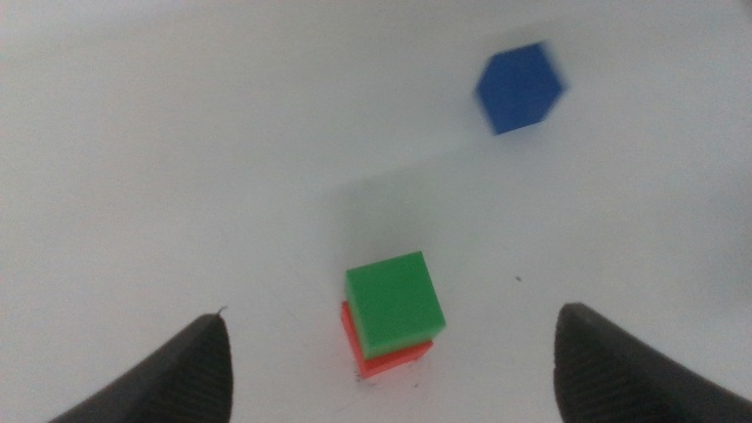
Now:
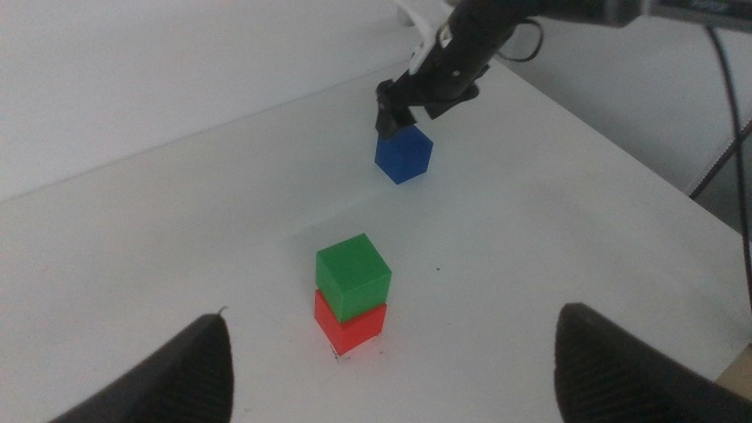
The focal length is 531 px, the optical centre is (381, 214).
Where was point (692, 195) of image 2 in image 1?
out of view
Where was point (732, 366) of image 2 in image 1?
out of view
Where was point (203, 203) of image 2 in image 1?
[234, 118]
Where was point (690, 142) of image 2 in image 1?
out of view
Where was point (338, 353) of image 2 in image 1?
[362, 374]
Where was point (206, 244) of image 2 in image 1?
[226, 180]
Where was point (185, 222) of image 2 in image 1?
[206, 141]
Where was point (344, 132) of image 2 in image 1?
[439, 40]
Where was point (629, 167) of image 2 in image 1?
out of view
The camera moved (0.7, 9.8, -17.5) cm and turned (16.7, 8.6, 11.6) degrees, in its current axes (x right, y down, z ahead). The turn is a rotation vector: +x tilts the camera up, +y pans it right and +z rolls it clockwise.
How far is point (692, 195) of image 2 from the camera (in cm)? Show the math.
In image 1: out of view, so can't triangulate
Estimated depth ≈ 86.6 cm
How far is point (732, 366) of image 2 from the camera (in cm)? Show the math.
In image 1: out of view, so can't triangulate
Estimated depth ≈ 53.5 cm
